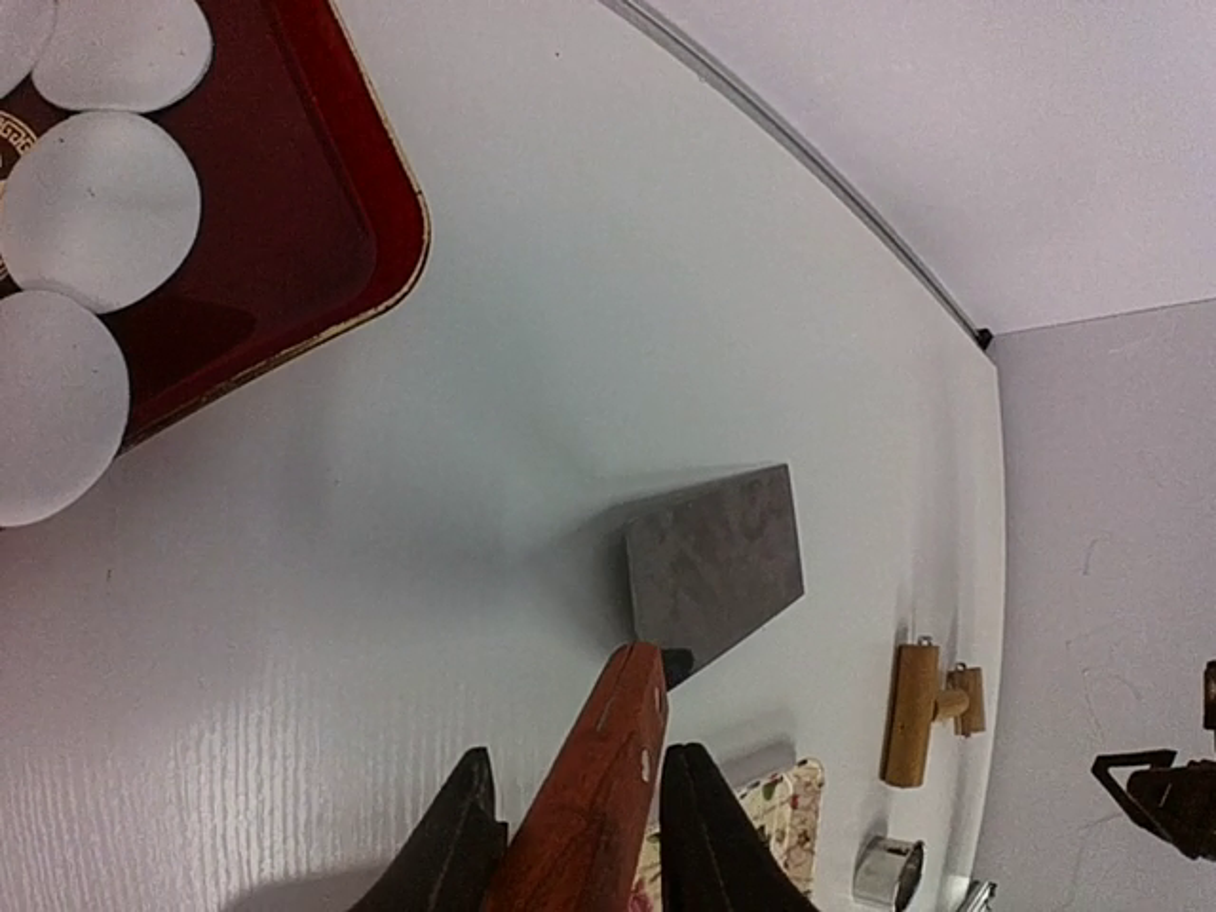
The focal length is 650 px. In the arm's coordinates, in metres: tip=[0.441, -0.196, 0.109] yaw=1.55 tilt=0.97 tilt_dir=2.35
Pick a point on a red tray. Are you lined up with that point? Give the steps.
Red tray: at (382, 249)
Spot straight below the gripper: (335, 676)
Offset right in the picture ≈ 0.002 m
Offset up in the picture ≈ 0.126 m
Picture right, in the arm's axes = (cos(yaw), sin(yaw)) = (cos(1.55), sin(1.55)) = (0.021, 1.000)
Picture up, in the arm's axes = (-sin(yaw), cos(yaw)) = (-1.000, 0.021)
Move = offset right × picture right + offset up × picture up = 0.002 × (0.021, 1.000) + 0.126 × (-1.000, 0.021) = (-0.126, 0.005) m
New position = tip + move = (0.441, -0.196) + (-0.126, 0.005) = (0.315, -0.191) m
Distance to move = √((-0.126)² + 0.005²) = 0.126 m
Lined up (within 0.02 m)? 0.126 ≥ 0.02, so no
